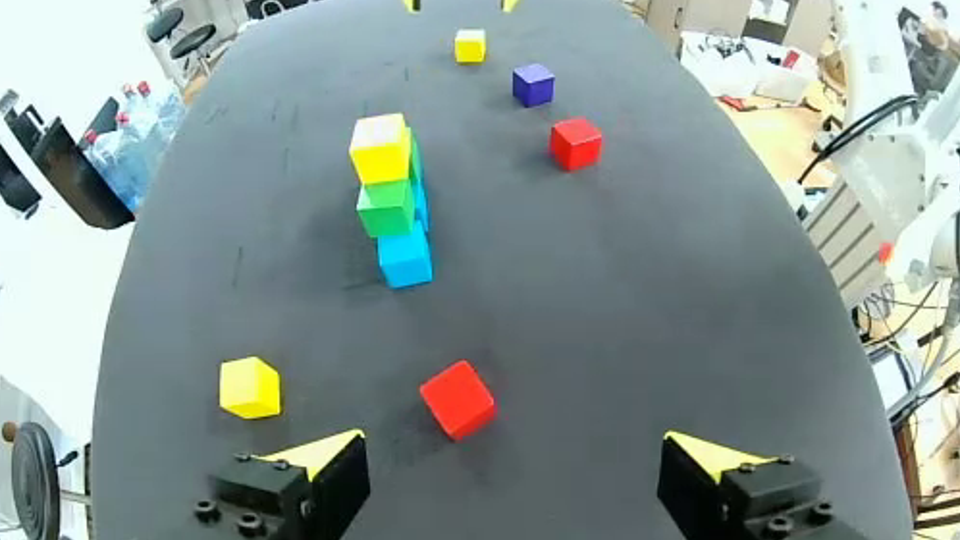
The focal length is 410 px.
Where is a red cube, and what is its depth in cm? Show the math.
Position in the image: (457, 396)
Edges: (436, 415), (483, 384)
Span in the image = √((483 − 436)² + (415 − 384)²) = 56 px
Physical span ≈ 2.9 cm
Depth = focal length × physical span / span in the image = 410 × 2.9 / 56 = 21.2 cm
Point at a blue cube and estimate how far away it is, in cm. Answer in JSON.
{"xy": [405, 263], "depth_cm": 24.9}
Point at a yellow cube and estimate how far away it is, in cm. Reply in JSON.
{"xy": [247, 378], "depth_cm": 20.5}
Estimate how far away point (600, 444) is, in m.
0.22
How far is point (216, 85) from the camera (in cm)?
43.8
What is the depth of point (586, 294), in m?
0.27
